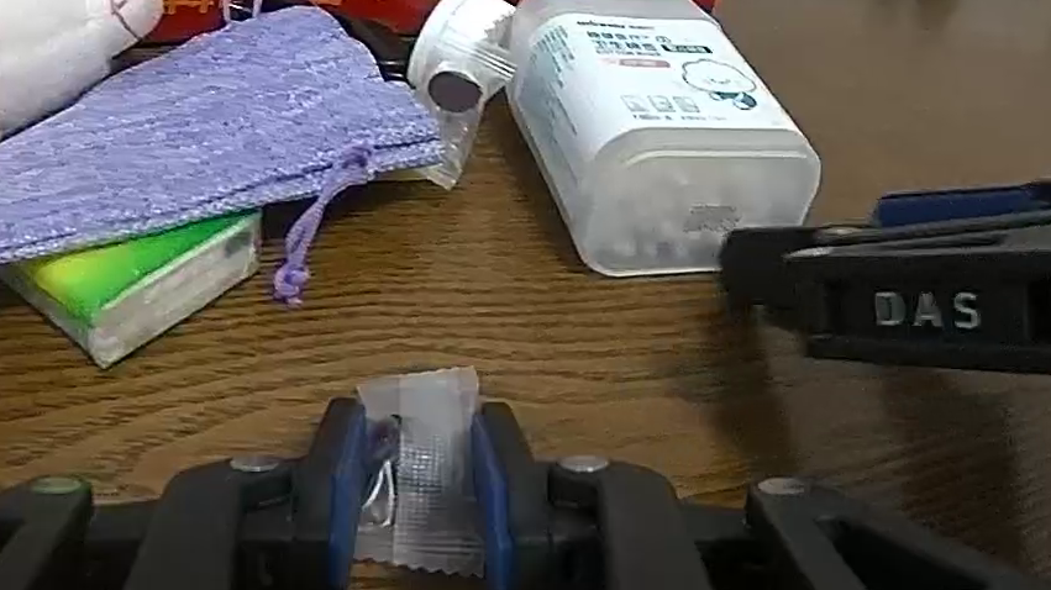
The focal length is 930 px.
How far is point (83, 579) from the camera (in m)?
0.085
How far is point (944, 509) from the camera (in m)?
0.173
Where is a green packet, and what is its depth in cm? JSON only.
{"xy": [115, 295], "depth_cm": 17.6}
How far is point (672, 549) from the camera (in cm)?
8.2
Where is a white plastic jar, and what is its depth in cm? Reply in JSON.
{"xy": [657, 140], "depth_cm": 21.0}
